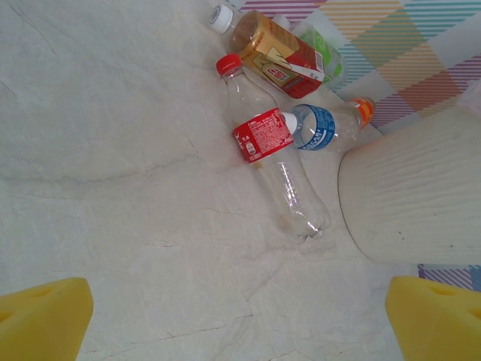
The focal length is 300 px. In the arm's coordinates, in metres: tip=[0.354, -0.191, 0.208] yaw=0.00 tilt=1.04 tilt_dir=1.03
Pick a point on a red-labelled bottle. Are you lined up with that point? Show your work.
Red-labelled bottle: pixel (265, 136)
Spot straight below the gripper: (74, 296)
Offset right in the picture ≈ 0.152 m
Offset up in the picture ≈ 0.169 m
Picture right, in the arm's axes = (cos(yaw), sin(yaw)) = (cos(0.00), sin(0.00)) = (1.000, 0.000)
Picture up, in the arm's axes = (-sin(yaw), cos(yaw)) = (0.000, 1.000)
Move = offset right × picture right + offset up × picture up = 0.152 × (1.000, 0.000) + 0.169 × (0.000, 1.000) = (0.152, 0.169) m
Goal = tip + move = (0.354, -0.191) + (0.152, 0.169) = (0.506, -0.022) m
Length of the move = √(0.152² + 0.169²) = 0.227 m
Lined up (within 0.02 m)? 0.227 ≥ 0.02, so no
